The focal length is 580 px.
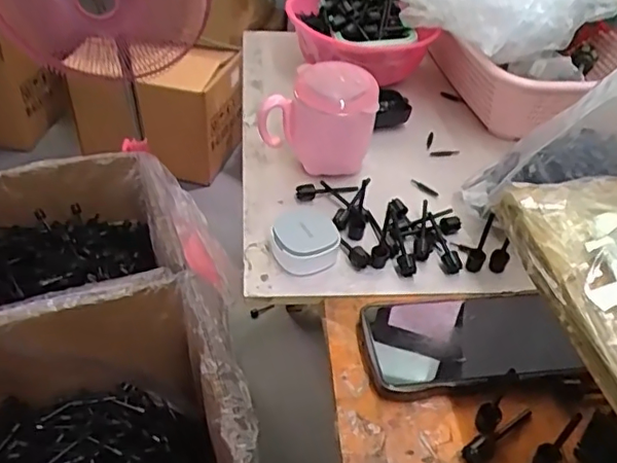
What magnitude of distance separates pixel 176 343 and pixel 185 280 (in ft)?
0.37

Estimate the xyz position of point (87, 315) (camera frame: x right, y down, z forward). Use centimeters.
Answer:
(-30.3, 11.5, 79.5)

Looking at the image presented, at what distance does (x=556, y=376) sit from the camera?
1.350ft

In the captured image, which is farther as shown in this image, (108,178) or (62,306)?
(108,178)

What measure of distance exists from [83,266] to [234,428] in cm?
45.3

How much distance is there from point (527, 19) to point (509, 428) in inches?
15.48

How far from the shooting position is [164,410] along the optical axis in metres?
0.96

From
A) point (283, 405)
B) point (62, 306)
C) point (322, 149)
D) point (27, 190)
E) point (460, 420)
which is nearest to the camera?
point (460, 420)

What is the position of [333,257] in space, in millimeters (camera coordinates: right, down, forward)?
(21, 22, 489)

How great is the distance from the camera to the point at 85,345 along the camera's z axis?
82.4 centimetres

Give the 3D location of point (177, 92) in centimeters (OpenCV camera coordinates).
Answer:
(-31.4, -33.4, 138.7)

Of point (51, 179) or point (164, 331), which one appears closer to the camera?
point (164, 331)

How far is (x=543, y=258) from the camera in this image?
1.042 ft

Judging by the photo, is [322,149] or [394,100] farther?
[394,100]

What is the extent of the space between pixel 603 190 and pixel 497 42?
0.937 ft

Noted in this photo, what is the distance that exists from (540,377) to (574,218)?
141 mm

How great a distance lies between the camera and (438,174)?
60.7 cm

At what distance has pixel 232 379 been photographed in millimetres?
714

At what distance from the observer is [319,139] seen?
0.56m

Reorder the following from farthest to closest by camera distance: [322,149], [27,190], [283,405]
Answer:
[283,405] > [27,190] > [322,149]

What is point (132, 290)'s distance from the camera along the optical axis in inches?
31.56

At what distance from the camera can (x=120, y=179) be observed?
1056mm
